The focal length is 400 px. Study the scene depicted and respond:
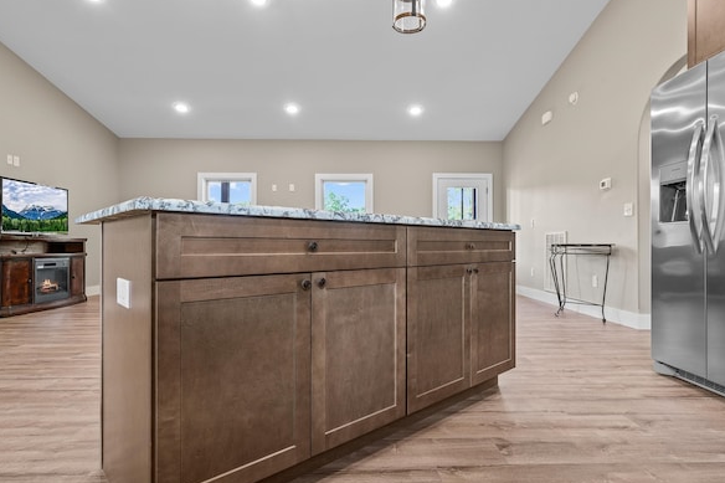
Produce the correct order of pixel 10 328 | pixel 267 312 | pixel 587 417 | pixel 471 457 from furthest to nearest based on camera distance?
pixel 10 328 → pixel 587 417 → pixel 471 457 → pixel 267 312

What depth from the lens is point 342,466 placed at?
1.36m

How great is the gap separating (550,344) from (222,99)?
5.37m

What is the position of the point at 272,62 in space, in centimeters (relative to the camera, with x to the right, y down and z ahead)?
(-111, -222, 499)

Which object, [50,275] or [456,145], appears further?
[456,145]

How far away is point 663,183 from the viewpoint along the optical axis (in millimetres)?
2246

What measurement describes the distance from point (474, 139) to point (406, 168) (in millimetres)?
1350

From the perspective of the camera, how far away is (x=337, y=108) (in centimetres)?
618

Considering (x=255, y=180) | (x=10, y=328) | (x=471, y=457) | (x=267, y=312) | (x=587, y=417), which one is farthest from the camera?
(x=255, y=180)

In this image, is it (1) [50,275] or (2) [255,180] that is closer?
(1) [50,275]

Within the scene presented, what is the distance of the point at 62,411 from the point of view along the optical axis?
1858 mm

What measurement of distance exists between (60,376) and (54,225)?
12.2 ft

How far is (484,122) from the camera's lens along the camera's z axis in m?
6.56

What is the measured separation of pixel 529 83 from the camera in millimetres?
5408

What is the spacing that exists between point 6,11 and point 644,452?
6122 millimetres

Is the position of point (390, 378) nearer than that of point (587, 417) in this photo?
Yes

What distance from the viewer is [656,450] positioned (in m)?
1.44

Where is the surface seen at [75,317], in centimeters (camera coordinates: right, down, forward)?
(-306, 81, 431)

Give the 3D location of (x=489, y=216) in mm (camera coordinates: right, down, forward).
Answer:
(2351, -457, 7272)

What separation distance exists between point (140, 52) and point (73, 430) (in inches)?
177

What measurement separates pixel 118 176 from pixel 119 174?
0.16 feet

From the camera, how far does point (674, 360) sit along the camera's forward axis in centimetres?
215

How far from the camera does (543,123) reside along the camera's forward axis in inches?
215
